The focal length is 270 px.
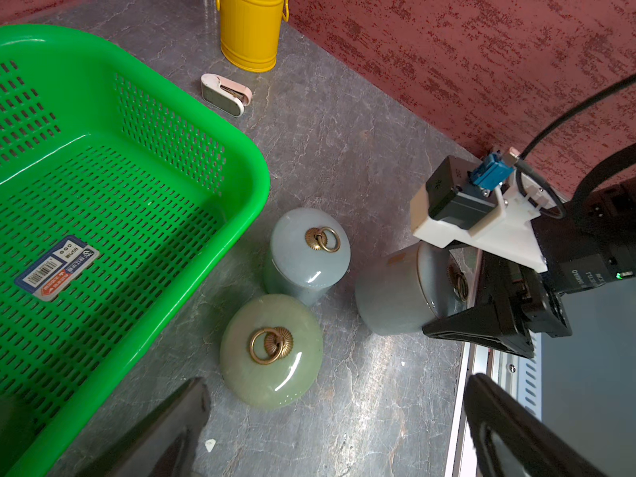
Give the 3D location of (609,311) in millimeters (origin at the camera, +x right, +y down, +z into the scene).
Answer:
(548, 129, 465)

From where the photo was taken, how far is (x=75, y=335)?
0.834 feet

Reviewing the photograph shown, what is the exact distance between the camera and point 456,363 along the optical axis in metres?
0.341

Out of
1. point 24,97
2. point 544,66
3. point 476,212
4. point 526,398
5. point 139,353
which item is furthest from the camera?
point 544,66

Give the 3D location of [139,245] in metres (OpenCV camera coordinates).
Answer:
(-0.188, 0.006, 0.299)

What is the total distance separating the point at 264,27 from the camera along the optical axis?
1.352 feet

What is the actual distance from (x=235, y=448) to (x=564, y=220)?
318mm

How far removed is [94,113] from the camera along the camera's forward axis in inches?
12.70

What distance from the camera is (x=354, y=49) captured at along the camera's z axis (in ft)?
1.907

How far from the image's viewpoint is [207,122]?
0.278m

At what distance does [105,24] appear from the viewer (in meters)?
0.417

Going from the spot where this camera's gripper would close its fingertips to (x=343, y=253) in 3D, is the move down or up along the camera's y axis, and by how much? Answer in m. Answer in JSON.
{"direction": "up", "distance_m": 0.037}

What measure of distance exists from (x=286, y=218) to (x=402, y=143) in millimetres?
337

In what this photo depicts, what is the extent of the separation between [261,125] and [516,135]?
528 millimetres

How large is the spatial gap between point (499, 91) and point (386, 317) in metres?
0.510

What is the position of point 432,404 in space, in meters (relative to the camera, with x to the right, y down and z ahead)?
(0.137, 0.185, 0.312)

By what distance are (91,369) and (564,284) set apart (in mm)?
384

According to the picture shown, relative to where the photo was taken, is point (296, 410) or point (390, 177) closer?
point (296, 410)

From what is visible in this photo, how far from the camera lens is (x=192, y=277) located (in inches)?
8.13

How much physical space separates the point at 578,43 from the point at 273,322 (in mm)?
614

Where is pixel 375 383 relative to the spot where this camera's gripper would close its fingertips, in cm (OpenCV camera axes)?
(6.0, 10.6, 21.0)

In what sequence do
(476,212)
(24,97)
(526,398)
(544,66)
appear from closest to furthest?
(476,212) → (24,97) → (526,398) → (544,66)

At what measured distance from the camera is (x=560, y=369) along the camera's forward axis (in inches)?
14.92

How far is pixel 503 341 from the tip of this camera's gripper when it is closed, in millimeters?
150

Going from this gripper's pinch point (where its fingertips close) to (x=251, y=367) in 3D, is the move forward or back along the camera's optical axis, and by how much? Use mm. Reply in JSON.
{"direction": "forward", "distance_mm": 106}

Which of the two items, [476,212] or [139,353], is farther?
[139,353]

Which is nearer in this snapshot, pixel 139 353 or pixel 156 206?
pixel 139 353
